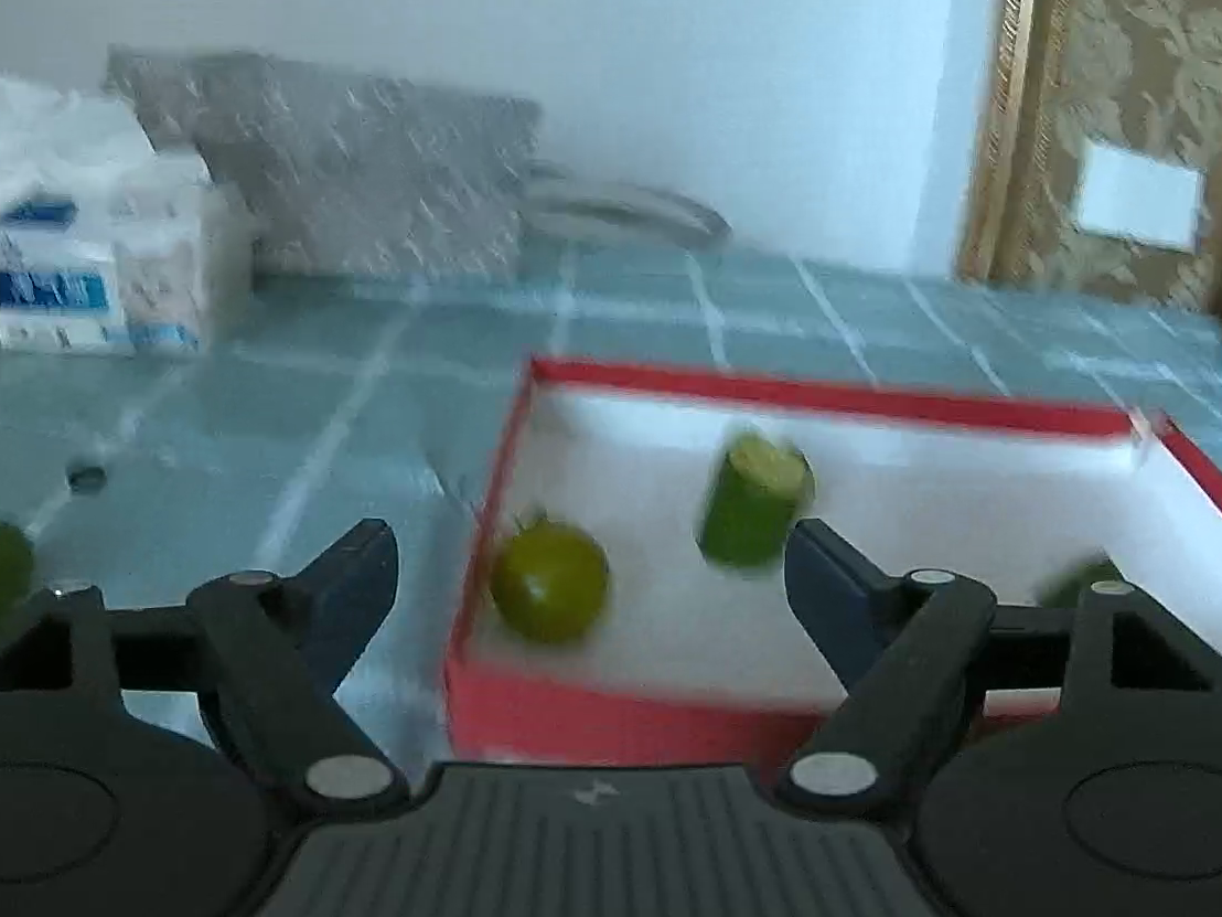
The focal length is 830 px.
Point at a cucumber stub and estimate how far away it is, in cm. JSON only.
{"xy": [763, 486], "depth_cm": 26.4}
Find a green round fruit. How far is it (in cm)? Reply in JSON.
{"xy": [548, 575], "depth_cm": 22.5}
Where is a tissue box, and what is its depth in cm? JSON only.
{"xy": [150, 272], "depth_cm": 36.1}
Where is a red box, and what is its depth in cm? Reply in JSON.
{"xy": [518, 700], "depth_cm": 18.0}
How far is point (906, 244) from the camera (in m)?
0.841
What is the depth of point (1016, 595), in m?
0.270
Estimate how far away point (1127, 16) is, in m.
0.666
